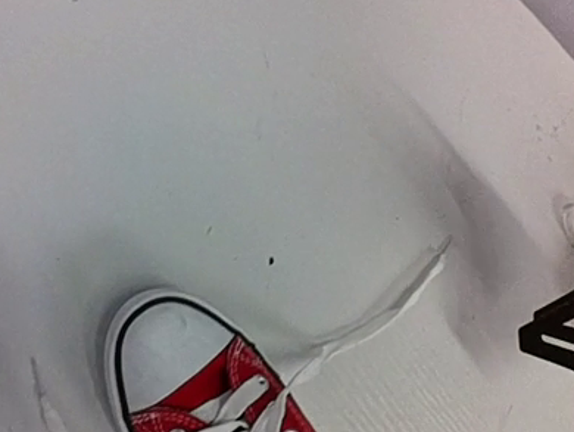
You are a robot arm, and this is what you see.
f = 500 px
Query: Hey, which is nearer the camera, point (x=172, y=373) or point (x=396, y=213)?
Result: point (x=172, y=373)
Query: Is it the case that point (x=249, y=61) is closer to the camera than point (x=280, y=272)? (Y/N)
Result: N
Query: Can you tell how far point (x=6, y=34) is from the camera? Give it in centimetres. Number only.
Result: 33.0
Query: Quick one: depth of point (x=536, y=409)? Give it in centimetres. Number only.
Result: 32.8
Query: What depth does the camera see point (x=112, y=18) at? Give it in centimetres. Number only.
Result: 36.0
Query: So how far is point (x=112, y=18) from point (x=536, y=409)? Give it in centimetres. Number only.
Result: 44.4
